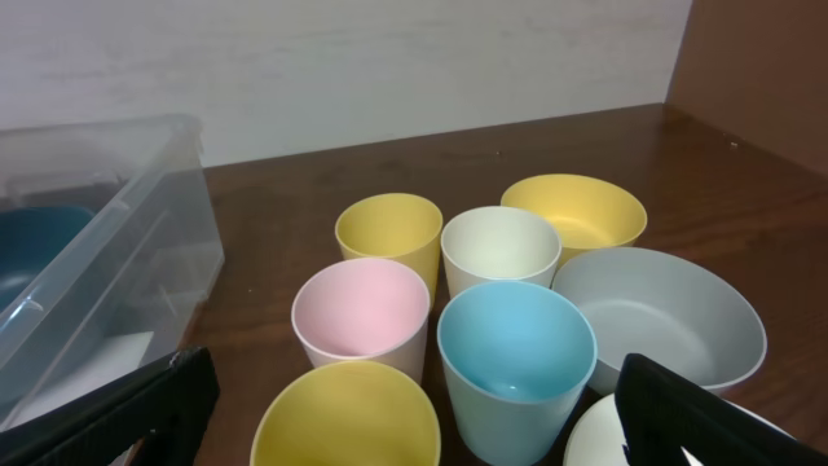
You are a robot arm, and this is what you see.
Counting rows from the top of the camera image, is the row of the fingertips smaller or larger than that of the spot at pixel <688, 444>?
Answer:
Smaller.
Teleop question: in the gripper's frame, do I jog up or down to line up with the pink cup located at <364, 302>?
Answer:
Down.
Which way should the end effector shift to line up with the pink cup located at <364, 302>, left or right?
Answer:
Left.
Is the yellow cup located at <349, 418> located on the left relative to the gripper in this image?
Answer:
Yes.
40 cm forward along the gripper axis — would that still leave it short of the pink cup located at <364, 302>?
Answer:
No.
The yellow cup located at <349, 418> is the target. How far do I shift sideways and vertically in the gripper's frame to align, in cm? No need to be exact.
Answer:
3 cm left, 10 cm down.
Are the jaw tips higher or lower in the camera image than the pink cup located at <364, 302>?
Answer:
Lower.
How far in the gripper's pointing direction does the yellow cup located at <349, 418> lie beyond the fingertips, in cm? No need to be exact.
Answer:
Approximately 8 cm.
